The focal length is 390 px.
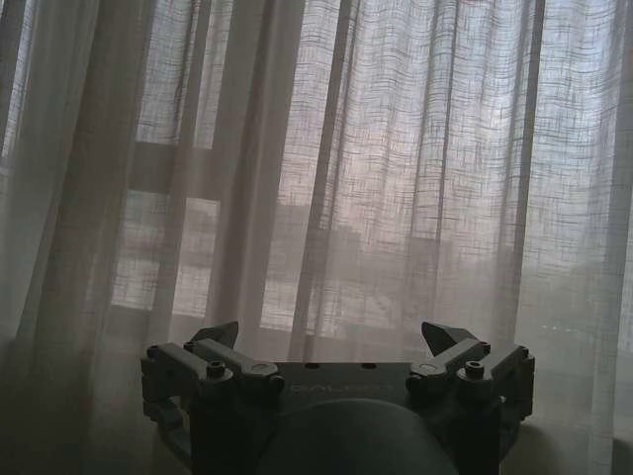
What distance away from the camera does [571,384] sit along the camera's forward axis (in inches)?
31.23

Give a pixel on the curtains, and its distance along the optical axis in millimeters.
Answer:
[396, 178], 832 millimeters

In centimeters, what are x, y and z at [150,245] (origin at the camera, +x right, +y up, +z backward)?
(-33.8, -1.0, -81.4)

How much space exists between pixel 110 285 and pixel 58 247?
0.444 feet

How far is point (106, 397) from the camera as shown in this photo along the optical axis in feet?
2.68

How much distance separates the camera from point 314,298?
0.80m

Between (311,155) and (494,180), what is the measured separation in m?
0.40

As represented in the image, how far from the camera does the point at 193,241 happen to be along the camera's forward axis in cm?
82.1

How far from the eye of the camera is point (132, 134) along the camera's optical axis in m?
0.83

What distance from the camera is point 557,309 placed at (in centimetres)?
80.1

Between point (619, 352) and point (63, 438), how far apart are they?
116.8 cm

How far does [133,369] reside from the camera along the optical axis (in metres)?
0.81

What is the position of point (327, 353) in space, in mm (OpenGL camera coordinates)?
(33, -225, -777)

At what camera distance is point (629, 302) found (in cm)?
76.4

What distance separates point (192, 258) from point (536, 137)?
2.536 feet
